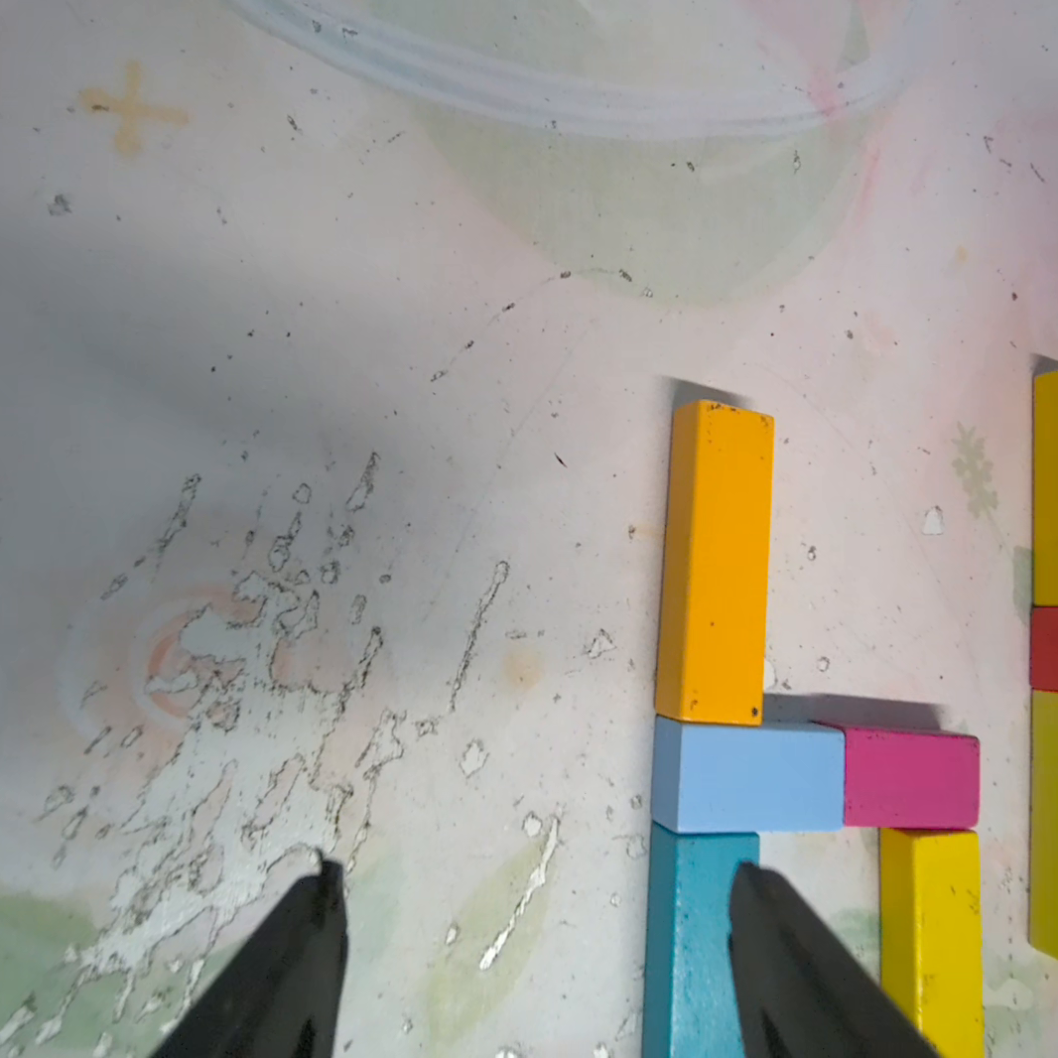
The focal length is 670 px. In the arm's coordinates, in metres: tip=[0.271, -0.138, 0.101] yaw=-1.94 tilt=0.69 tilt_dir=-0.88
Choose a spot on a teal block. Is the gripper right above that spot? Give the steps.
Teal block: at (688, 941)
Where the gripper would land: (417, 731)
Offset right in the image ≈ 0.074 m
Offset up in the image ≈ -0.057 m
Image right, in the arm's axes = (cos(yaw), sin(yaw)) = (cos(-1.94), sin(-1.94)) = (-0.361, -0.933)
Image up, in the arm's axes = (-sin(yaw), cos(yaw)) = (0.933, -0.361)
Move = offset right × image right + offset up × image up = 0.074 × (-0.361, -0.933) + (-0.057) × (0.933, -0.361) = (-0.080, -0.048) m
Goal = tip + move = (0.271, -0.138) + (-0.080, -0.048) = (0.191, -0.186) m
Length of the move = √((-0.080)² + (-0.048)²) = 0.093 m
Lined up (within 0.02 m)? 0.093 ≥ 0.02, so no
